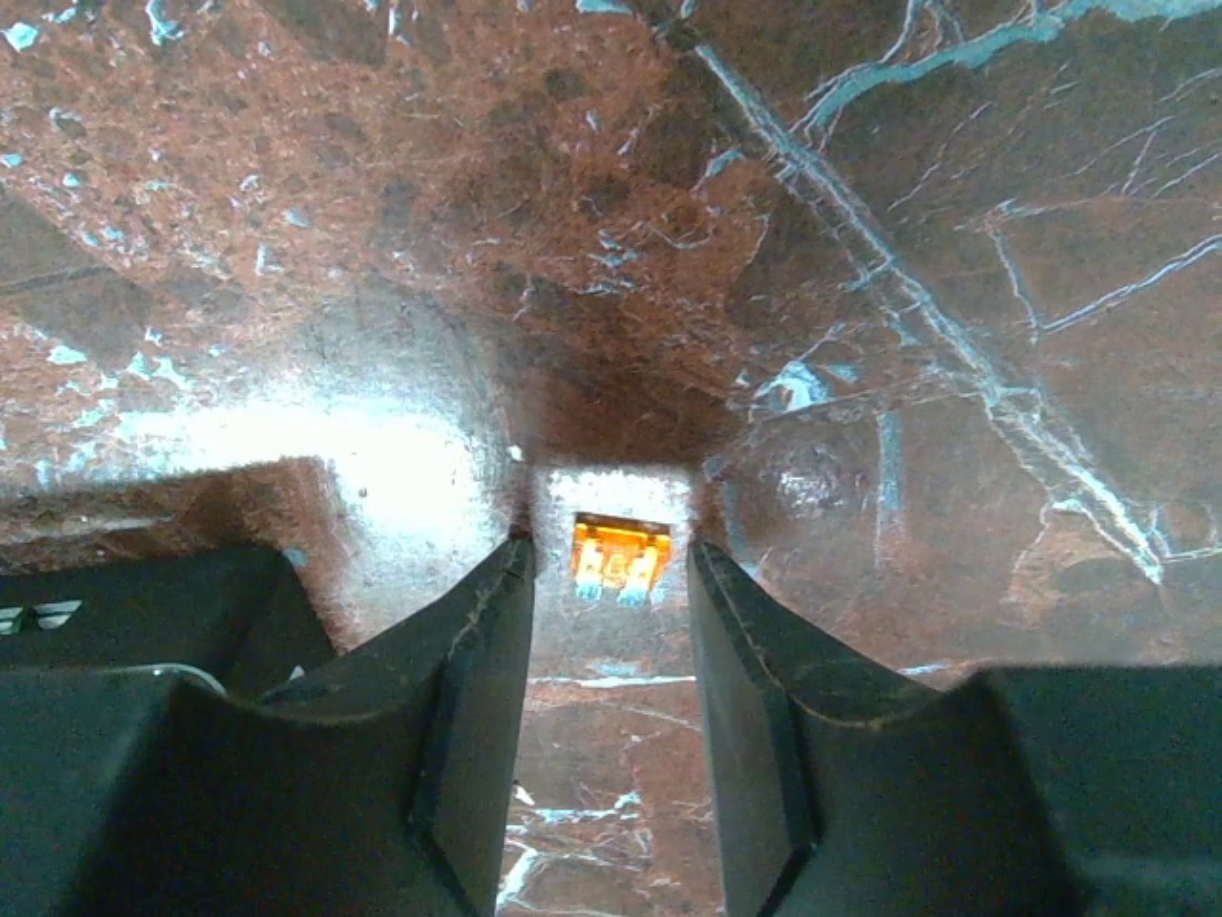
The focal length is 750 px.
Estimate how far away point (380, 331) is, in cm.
12.5
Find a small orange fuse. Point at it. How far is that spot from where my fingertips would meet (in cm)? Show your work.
Where the fingertips would meet: pixel (587, 555), depth ≈ 14.9 cm
Small orange fuse: pixel (621, 554), depth ≈ 14.8 cm
Ahead = object depth − fingertip depth = 14.8 − 14.9 = -0.1 cm
Right of the fingertips ≈ 0.7 cm
Down from the fingertips ≈ 0.0 cm
Distance = √(ahead² + right² + down²) = √((-0.1)² + 0.7² + 0.0²) = 0.7 cm
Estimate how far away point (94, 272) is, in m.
0.120
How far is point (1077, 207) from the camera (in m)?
0.113
